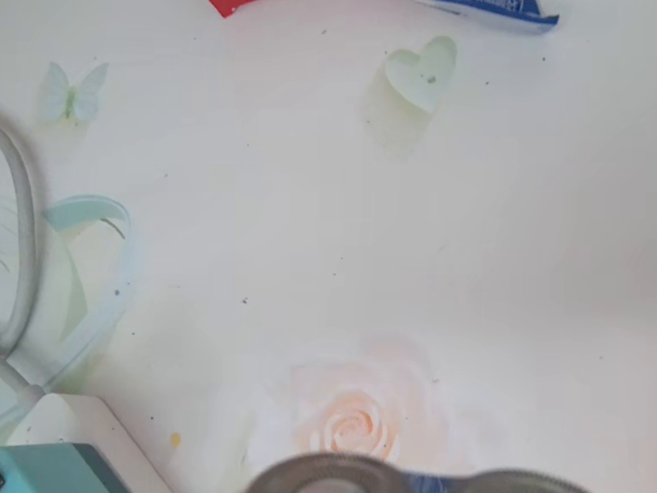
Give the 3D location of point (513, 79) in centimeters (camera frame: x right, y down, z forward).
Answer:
(8.4, -6.6, 26.4)

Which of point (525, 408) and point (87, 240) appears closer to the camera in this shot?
point (525, 408)

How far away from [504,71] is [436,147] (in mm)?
43

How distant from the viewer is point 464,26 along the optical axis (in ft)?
0.92

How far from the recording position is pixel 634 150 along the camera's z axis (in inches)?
9.23

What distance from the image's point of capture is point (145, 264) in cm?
31.2

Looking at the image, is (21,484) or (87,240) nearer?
(21,484)

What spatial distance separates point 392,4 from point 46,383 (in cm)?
24.7

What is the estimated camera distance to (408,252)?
260 mm

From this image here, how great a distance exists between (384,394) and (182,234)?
0.13 meters

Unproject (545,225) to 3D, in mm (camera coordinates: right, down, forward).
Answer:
(93, -8, 240)

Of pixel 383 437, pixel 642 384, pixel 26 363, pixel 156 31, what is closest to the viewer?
pixel 642 384

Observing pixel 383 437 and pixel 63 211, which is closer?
pixel 383 437

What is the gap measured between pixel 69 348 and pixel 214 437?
0.10 metres

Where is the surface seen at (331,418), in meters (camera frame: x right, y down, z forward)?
(0.002, 0.072, 0.250)

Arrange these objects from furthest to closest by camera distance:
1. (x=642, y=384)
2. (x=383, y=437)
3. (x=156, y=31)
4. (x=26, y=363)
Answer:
(x=156, y=31)
(x=26, y=363)
(x=383, y=437)
(x=642, y=384)

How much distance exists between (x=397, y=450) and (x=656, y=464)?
10.4 centimetres

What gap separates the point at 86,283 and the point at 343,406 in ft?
0.51

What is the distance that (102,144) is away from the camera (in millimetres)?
343

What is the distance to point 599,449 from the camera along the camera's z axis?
20.4 cm

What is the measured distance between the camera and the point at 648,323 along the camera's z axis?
212 mm

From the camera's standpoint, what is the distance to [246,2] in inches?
13.00

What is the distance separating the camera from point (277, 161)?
0.982 ft
